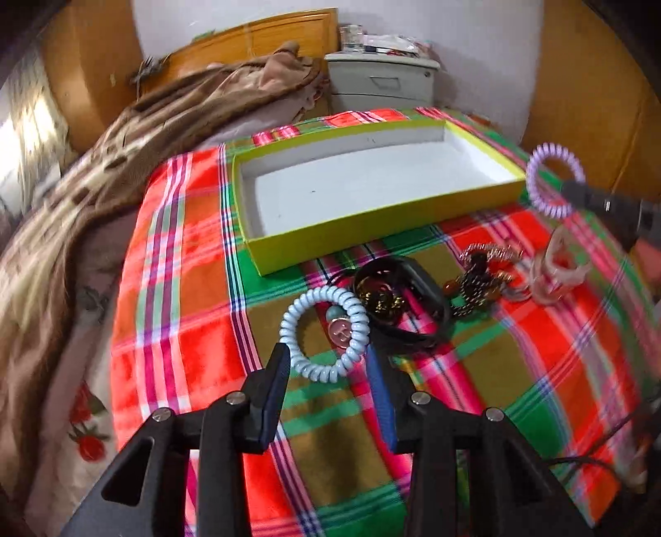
- Say whether the spot at (x=173, y=125) sits closer to the lens than the plaid cloth seen at (x=186, y=289) does.
= no
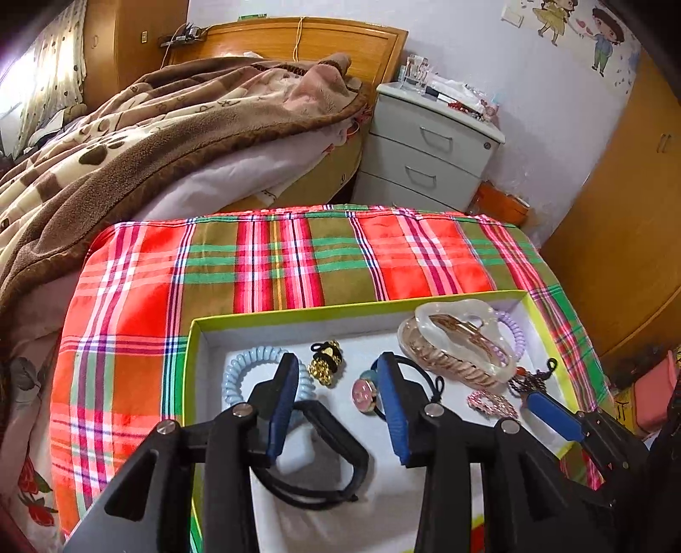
- Say whether the pink rhinestone clip seen at (x=489, y=402) sits closer to the lens than the spot at (x=479, y=145) does.
= yes
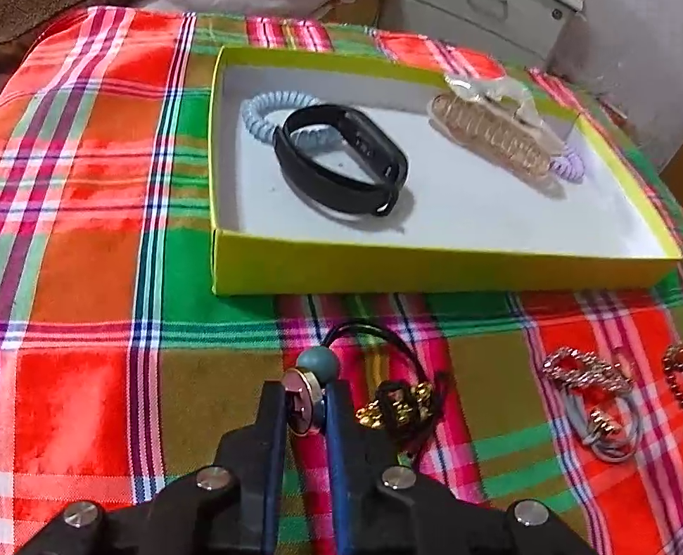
- Say whether the plaid bedspread seen at (x=43, y=305) sits closer to the lens than the yellow-green tray seen at (x=437, y=273) does.
= yes
